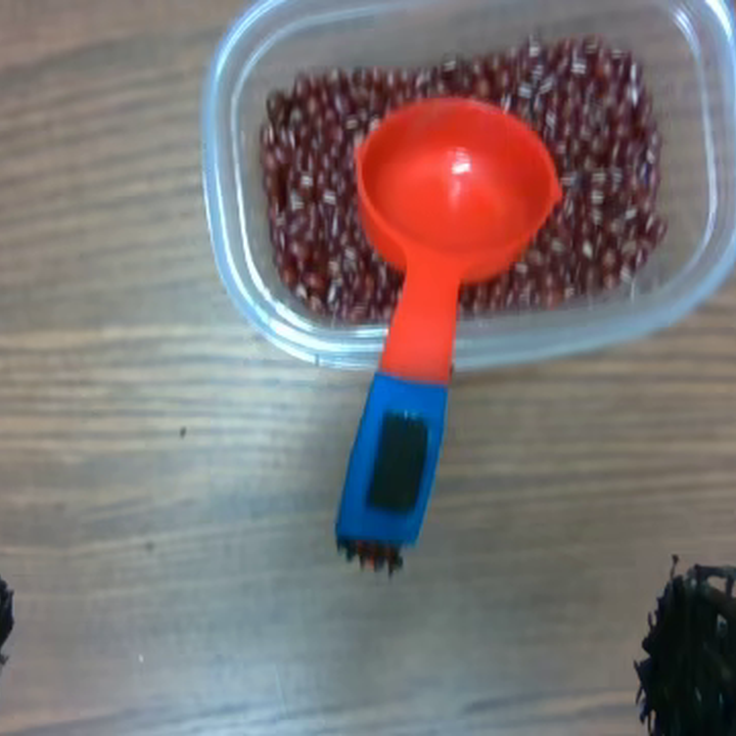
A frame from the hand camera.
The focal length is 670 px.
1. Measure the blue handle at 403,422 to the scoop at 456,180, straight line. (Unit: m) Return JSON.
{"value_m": 0.103}
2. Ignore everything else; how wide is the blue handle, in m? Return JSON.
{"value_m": 0.023}
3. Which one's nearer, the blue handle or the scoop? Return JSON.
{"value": "blue handle"}
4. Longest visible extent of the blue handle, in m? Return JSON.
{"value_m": 0.044}
